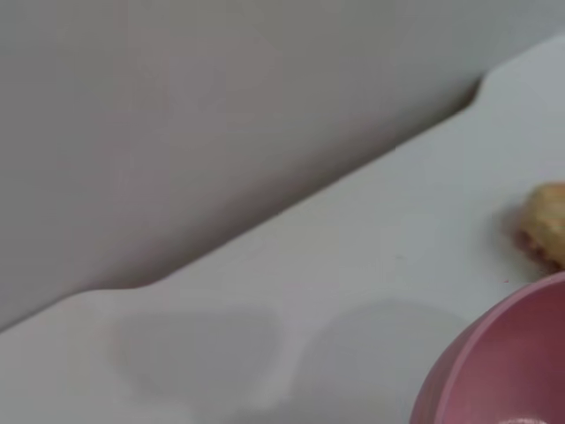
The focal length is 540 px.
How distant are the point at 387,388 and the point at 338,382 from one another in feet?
0.101

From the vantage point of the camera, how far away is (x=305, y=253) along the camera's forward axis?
0.397 m

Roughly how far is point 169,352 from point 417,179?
0.777 ft

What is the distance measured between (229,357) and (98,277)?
0.386 ft

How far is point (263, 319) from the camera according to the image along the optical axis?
14.48 inches

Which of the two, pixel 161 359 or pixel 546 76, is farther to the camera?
pixel 546 76

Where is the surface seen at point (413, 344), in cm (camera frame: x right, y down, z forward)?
(9.1, 8.6, 35.9)

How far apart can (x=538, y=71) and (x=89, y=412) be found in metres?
0.490

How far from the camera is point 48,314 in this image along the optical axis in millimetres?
371

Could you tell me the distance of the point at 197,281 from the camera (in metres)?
0.392

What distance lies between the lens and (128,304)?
0.376 meters

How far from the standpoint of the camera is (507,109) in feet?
1.623

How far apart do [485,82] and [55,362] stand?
0.441 meters

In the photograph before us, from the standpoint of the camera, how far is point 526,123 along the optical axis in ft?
1.586

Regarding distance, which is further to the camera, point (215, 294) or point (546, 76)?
point (546, 76)

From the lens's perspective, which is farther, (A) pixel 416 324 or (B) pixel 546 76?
(B) pixel 546 76

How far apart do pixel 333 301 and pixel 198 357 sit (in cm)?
9.9

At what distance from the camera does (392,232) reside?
1.342 feet

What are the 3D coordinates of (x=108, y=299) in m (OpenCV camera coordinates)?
(-0.118, 0.060, 0.379)

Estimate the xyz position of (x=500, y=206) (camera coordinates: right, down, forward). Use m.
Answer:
(0.177, -0.006, 0.427)

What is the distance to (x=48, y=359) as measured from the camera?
1.152 feet
